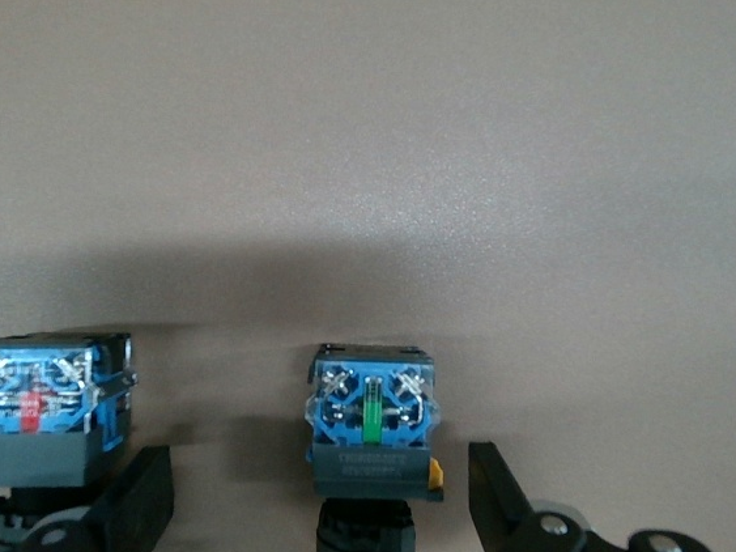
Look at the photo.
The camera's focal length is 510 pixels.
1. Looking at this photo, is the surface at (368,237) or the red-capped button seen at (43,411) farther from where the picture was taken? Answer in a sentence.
The surface at (368,237) is farther.
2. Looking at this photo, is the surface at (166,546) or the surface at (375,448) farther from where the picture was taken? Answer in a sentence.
The surface at (166,546) is farther.
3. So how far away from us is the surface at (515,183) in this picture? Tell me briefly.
Around 0.172 m.
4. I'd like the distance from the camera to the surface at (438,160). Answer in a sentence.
It's roughly 0.170 m from the lens.
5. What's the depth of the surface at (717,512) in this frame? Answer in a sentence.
The surface at (717,512) sits about 0.181 m away.
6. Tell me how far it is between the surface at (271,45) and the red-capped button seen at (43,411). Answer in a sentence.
My estimate is 0.131 m.
